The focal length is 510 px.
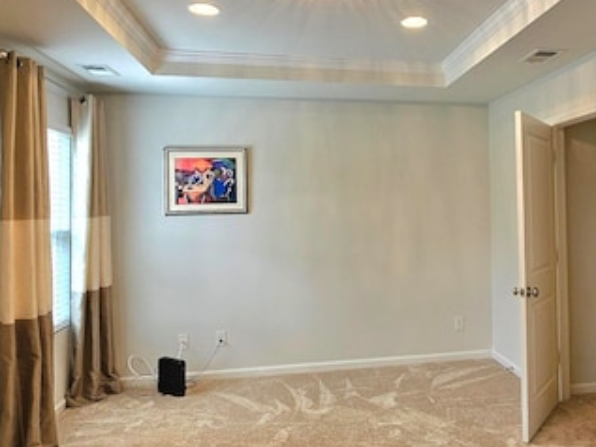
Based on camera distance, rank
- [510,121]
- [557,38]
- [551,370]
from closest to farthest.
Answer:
[557,38] → [551,370] → [510,121]

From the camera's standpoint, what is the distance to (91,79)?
377cm

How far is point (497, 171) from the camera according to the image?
14.2 ft

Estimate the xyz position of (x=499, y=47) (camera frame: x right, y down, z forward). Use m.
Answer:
(1.20, -1.04, 2.84)

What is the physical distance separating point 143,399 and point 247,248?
136cm

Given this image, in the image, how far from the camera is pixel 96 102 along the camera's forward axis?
13.2 ft

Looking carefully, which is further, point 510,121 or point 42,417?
point 510,121

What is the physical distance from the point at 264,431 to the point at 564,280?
2376 mm

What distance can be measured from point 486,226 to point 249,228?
214 cm

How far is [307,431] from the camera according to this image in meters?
3.24

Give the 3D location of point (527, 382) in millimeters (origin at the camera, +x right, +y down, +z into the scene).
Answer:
(1381, 947, 2925)

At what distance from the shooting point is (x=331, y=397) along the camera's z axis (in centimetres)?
379

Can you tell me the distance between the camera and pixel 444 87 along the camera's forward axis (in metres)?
3.83

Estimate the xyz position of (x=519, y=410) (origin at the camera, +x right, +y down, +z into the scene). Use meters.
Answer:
(1.53, 1.28, 3.37)

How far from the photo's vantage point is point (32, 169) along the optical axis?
2.93 meters

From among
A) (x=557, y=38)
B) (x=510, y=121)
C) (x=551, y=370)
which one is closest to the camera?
(x=557, y=38)

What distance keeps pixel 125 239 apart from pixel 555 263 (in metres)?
3.35

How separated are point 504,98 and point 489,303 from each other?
6.06 ft

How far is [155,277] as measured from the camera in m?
4.32

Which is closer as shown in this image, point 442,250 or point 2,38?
point 2,38

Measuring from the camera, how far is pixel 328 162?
437 centimetres

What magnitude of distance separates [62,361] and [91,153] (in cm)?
152

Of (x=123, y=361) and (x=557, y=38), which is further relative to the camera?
(x=123, y=361)
